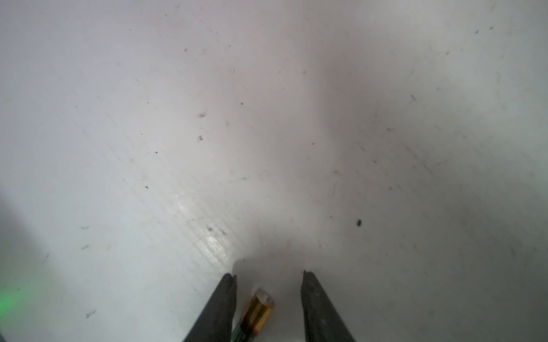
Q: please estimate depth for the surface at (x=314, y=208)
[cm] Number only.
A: 9.8
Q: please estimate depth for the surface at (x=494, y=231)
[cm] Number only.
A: 9.6
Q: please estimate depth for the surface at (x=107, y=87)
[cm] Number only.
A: 10.1
